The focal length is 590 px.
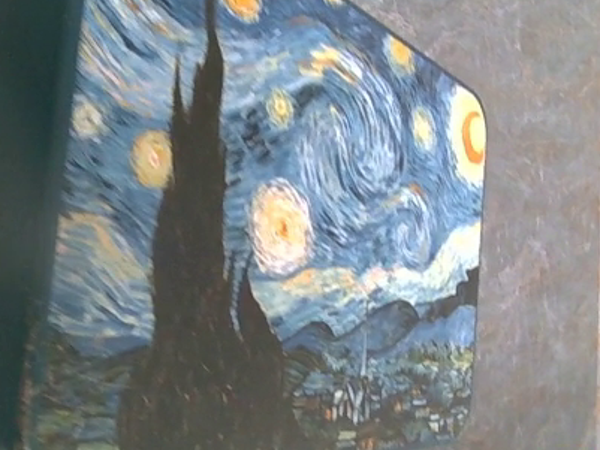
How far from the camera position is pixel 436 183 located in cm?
20.5

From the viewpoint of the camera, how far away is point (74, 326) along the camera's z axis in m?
0.101

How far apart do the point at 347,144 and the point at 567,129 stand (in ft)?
1.476

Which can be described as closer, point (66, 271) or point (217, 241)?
point (66, 271)

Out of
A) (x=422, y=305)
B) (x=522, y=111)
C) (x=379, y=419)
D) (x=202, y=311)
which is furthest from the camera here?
(x=522, y=111)

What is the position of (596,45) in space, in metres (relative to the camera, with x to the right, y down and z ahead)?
(0.288, -0.175, 0.628)

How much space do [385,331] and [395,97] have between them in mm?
71

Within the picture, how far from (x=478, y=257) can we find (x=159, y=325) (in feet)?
0.483

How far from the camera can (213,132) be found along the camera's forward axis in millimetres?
129

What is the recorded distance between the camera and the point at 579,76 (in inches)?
23.13

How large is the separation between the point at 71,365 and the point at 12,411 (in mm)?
12

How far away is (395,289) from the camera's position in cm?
18.4

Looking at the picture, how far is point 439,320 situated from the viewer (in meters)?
0.204

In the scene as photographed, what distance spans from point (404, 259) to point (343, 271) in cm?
3.2

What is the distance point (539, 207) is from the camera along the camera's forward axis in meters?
0.498

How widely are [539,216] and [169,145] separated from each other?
1.428ft

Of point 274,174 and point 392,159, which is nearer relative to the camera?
point 274,174

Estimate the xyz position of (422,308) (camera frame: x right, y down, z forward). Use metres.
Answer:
(0.039, 0.027, 0.196)

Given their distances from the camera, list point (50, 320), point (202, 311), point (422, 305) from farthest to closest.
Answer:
point (422, 305) > point (202, 311) > point (50, 320)

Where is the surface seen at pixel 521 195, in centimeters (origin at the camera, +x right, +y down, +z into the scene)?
(16.5, -2.1, 46.8)

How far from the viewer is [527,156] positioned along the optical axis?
0.481 m

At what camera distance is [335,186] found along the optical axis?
0.162m

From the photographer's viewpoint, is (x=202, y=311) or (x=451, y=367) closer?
(x=202, y=311)
